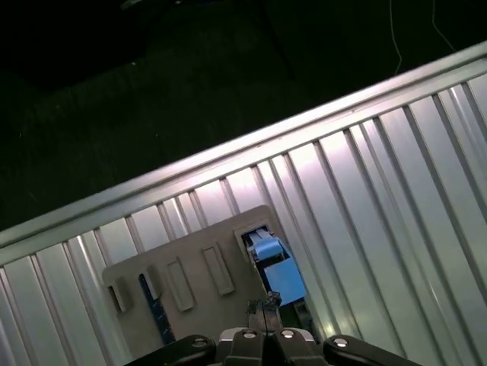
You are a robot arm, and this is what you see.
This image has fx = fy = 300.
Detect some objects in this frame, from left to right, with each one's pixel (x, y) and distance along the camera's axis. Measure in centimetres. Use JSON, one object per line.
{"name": "gray plastic panel", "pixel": [204, 281], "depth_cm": 33.8}
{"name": "blue plastic clip", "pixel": [284, 277], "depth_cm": 19.4}

